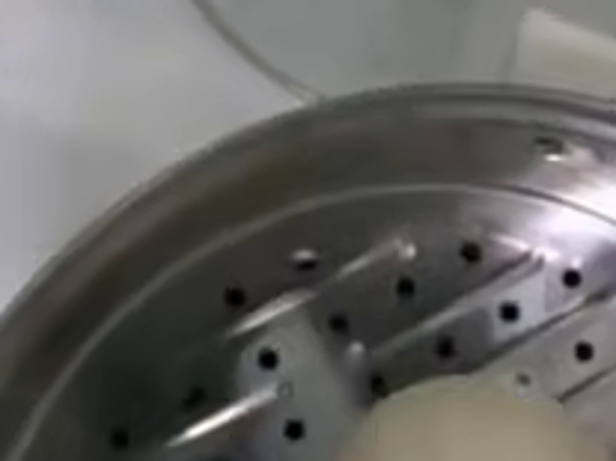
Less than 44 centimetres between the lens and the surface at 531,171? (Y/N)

Y

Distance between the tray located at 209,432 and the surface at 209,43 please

24.7 centimetres

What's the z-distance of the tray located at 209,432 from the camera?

29.6 centimetres

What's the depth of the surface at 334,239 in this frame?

30.7 centimetres

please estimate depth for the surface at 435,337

30.4 centimetres

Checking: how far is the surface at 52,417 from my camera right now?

27.5 centimetres

